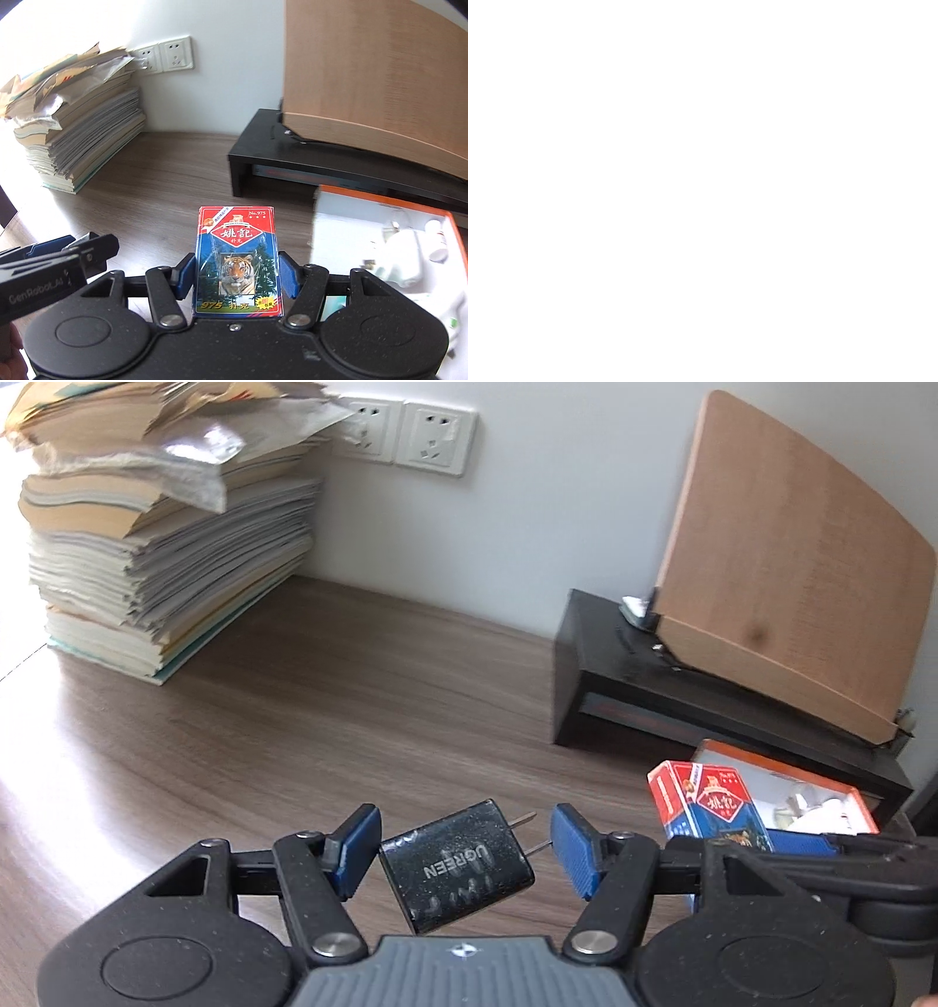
* **pixel (195, 202) z-depth:** 13.3 inches
* **nearer item, the black stand at pixel (263, 152) vs the red-and-blue playing-card pack at pixel (236, 249):** the red-and-blue playing-card pack
* **closer to camera (the orange-rimmed white box at pixel (350, 216) vs pixel (148, 167)):** the orange-rimmed white box at pixel (350, 216)
* **far object pixel (202, 94) vs the curved wooden board at pixel (380, 73):** pixel (202, 94)
* **farther from viewpoint pixel (124, 63) vs pixel (68, 283):** pixel (124, 63)
* **pixel (252, 131) distance from viewpoint:** 13.2 inches
* **measured depth of pixel (68, 136):** 13.0 inches
